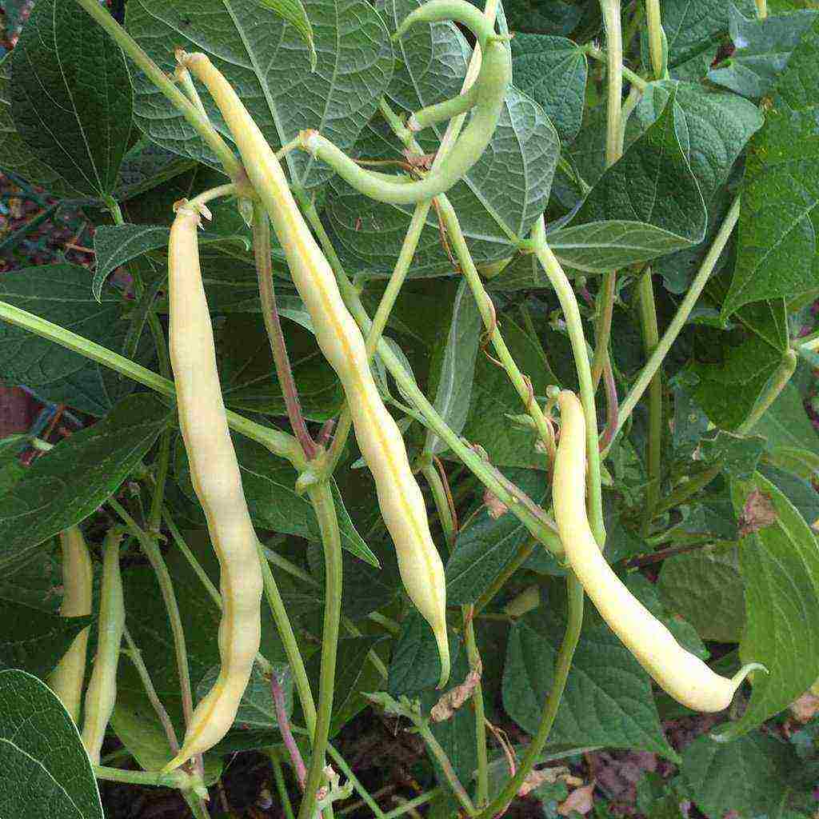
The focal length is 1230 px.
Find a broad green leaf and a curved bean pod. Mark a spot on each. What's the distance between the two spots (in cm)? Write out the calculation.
Broad green leaf: pixel (473, 197), depth ≈ 32.0 cm
Curved bean pod: pixel (344, 362), depth ≈ 26.1 cm
Offset across the image ≈ 5.5 cm
Depth offset = 32.0 - 26.1 = 5.9 cm
Straight-line distance = sqrt(offset across the image^2 + depth offset^2) = sqrt(5.5^2 + 5.9^2) = 8.1 cm
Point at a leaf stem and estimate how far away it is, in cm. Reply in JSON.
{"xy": [275, 329], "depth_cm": 28.3}
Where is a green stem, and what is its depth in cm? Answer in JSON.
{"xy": [430, 413], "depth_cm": 30.3}
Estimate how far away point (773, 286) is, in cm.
35.8
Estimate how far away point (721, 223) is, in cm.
38.6
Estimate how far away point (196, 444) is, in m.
0.259
